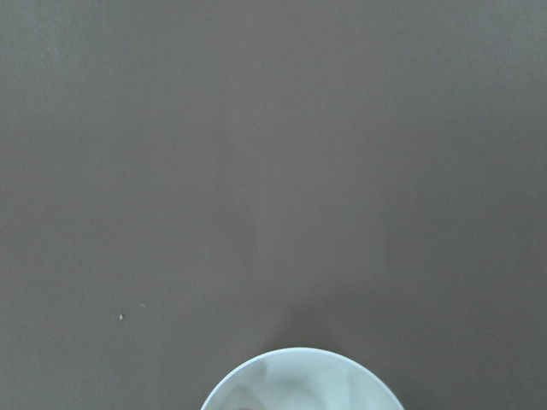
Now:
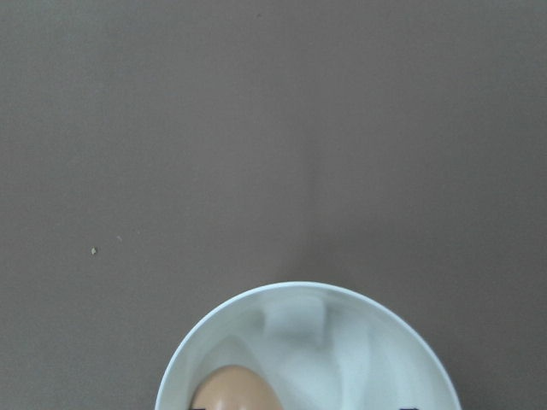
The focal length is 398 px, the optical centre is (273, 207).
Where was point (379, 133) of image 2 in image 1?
[351, 221]
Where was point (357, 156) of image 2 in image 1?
[334, 239]
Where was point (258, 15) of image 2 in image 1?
[251, 126]
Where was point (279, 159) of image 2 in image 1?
[272, 242]
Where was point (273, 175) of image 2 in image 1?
[269, 256]
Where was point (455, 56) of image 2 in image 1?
[406, 160]
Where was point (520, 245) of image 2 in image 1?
[460, 306]
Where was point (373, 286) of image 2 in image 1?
[350, 343]
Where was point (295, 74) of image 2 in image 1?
[283, 174]
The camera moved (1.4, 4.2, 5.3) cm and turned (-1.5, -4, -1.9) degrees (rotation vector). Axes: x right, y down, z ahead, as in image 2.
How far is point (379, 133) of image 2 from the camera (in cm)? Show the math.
Same point in image 1: (351, 221)
Lens distortion: small
Without the rotation = (351, 221) rotated by (1.5, 4, 1.9) degrees = (380, 214)
Disparity in y = 214 − 133 = 81 px
Pixels from centre = 214 − 207 = 7 px
Depth = (focal length × move down − pixels from centre × move ahead) ÷ disparity = (398 × 4.2 − 7 × 5.3) ÷ 81 = (1671.6 − 37.1) ÷ 81 = 1634.5 ÷ 81 = 20.2 cm
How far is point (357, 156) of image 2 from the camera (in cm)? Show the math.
Same point in image 1: (334, 239)
Lens distortion: small
Without the rotation = (334, 239) rotated by (1.5, 4, 1.9) degrees = (362, 231)
Disparity in y = 231 − 156 = 75 px
Pixels from centre = 231 − 207 = 24 px
Depth = (focal length × move down − pixels from centre × move ahead) ÷ disparity = (398 × 4.2 − 24 × 5.3) ÷ 75 = (1671.6 − 127.2) ÷ 75 = 1544.4 ÷ 75 = 20.6 cm
